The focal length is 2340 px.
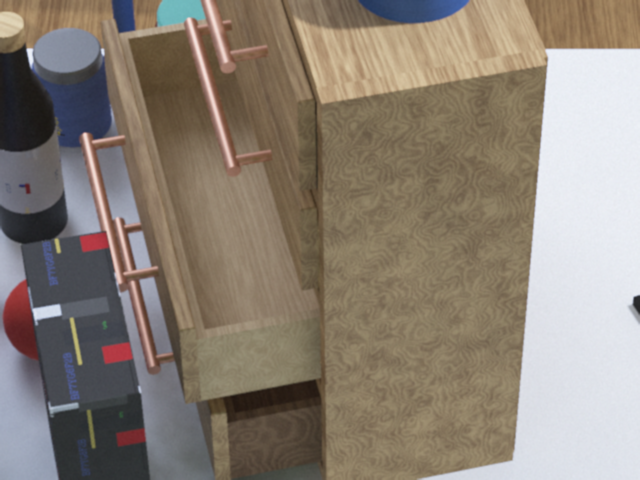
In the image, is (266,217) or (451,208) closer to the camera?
(451,208)

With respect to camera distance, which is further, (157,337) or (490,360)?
(157,337)

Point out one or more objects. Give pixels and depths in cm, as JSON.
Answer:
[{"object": "jar", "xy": [74, 83], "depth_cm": 204.4}]

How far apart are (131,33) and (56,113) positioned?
17.4 centimetres

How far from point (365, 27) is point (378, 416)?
0.350 m

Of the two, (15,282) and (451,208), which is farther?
(15,282)

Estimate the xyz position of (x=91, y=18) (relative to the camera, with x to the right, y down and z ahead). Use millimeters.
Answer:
(-321, -311, 3285)

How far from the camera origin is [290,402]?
5.902 ft

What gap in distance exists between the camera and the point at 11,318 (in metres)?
1.903

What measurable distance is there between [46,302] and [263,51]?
24.2cm

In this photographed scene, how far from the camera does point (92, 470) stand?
1.684m

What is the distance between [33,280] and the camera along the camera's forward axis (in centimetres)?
170.1

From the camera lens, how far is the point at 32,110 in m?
1.922

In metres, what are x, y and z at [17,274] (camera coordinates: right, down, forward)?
(-0.259, 0.030, 2.005)

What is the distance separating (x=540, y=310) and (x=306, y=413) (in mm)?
271

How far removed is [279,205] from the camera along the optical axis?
67.96 inches

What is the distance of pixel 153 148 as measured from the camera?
1.836 metres

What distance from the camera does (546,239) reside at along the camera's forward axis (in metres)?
2.026
